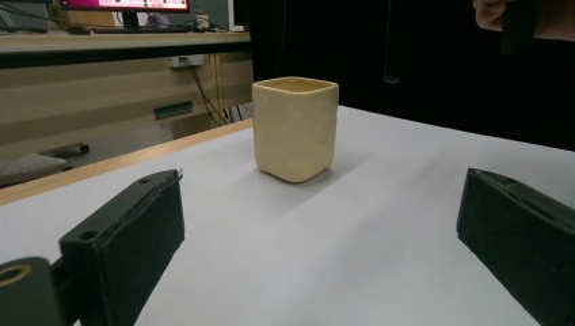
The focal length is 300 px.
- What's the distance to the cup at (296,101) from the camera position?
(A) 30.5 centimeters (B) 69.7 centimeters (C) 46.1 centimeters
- (A)
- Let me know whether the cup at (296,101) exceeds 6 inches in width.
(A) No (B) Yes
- (A)
